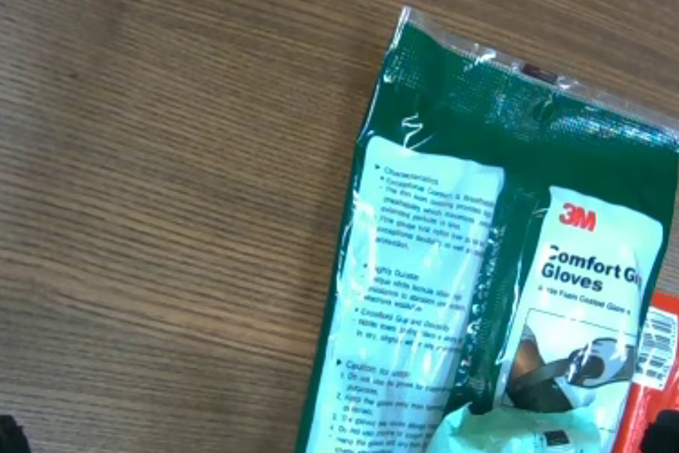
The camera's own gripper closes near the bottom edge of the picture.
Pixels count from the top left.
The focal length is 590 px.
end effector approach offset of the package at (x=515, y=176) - 131 mm.
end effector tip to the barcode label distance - 194 mm.
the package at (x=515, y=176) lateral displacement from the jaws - Right 63 mm.
